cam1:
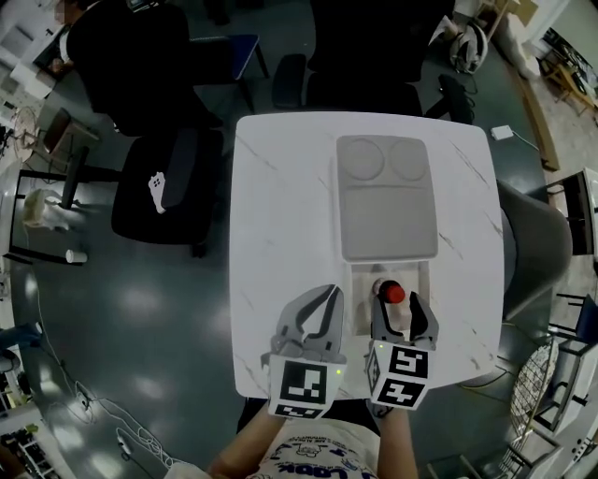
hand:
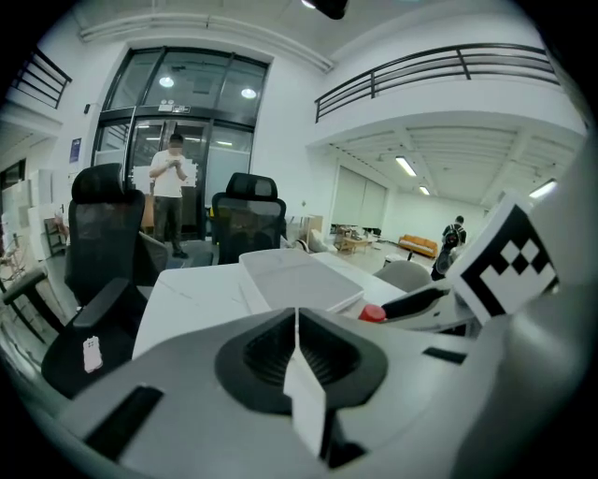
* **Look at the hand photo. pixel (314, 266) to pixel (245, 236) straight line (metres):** 0.69
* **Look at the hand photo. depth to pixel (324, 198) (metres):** 3.59
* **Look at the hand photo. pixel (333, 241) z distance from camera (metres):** 4.29
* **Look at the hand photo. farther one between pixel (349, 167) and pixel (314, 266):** pixel (349, 167)
